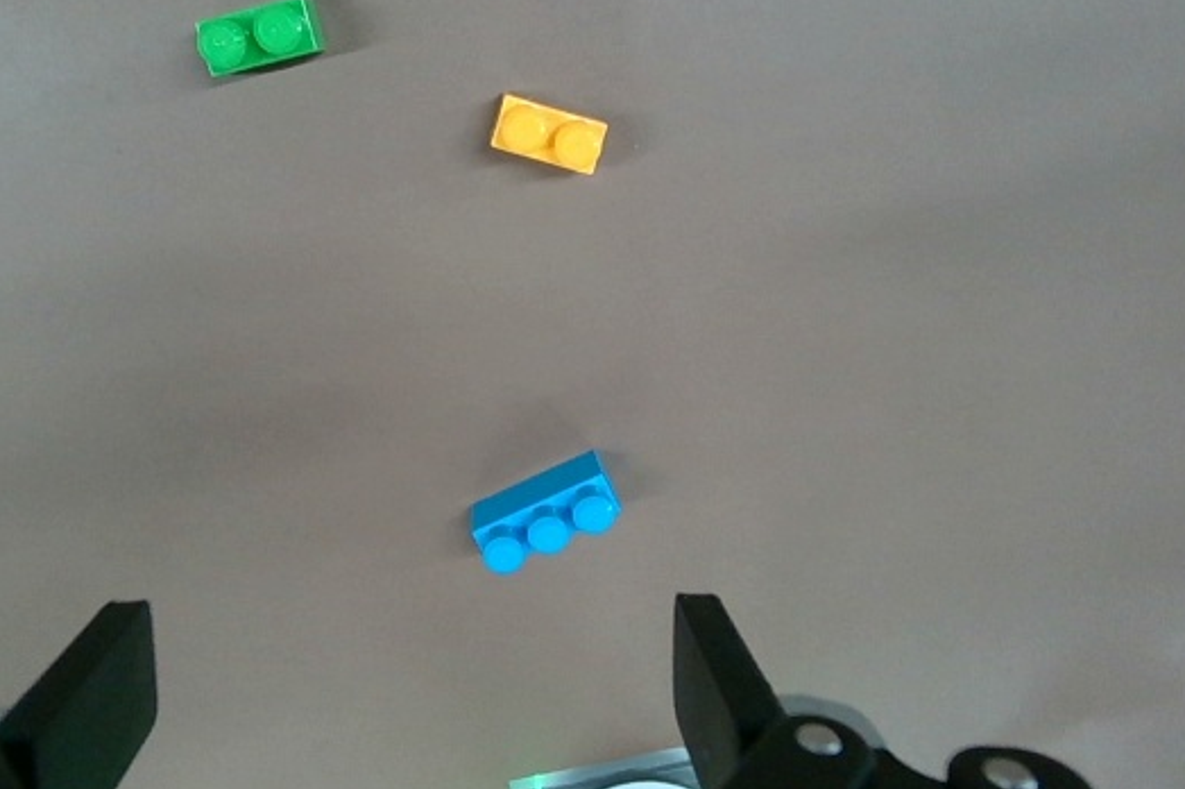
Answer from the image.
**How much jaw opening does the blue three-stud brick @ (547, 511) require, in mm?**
52 millimetres

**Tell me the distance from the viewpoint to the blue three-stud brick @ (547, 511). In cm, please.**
56.3 centimetres

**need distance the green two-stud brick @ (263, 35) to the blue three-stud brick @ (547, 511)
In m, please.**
0.335 metres

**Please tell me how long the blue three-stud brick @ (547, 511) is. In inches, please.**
3.7 inches

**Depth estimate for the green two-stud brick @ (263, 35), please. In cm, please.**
47.3 centimetres

